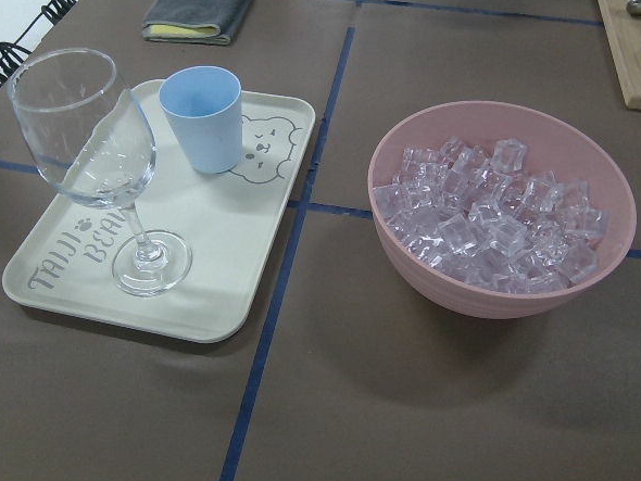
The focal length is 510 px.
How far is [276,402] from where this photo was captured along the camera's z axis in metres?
0.385

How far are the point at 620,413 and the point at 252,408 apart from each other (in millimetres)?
278

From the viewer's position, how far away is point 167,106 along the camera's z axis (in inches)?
18.91

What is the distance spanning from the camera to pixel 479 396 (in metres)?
0.385

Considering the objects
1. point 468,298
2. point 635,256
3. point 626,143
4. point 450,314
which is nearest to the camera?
point 468,298

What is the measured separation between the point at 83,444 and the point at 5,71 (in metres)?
0.587

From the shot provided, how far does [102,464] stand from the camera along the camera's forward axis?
36.0 centimetres

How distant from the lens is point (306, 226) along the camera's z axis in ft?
1.598

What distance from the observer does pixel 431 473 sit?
0.353m

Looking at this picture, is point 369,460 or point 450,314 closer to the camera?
point 369,460

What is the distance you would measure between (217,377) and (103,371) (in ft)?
0.300

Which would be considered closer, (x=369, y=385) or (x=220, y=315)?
(x=369, y=385)

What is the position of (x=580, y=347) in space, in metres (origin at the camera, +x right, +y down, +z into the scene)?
(0.212, 0.088, 0.408)

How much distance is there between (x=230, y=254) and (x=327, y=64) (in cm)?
30.6

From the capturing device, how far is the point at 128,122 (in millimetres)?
327

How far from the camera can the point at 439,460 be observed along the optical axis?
0.358 metres

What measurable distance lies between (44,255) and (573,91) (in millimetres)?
604

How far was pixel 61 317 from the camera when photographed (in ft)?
1.414

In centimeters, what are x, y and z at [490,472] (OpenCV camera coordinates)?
(12.0, 16.5, 35.3)

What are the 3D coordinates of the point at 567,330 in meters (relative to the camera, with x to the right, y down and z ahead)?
(0.206, 0.075, 0.417)

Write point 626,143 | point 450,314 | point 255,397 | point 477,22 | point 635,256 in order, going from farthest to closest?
point 477,22 > point 626,143 > point 635,256 > point 450,314 > point 255,397

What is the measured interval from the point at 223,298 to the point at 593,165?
33.1 centimetres

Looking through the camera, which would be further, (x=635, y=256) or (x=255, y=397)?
(x=635, y=256)
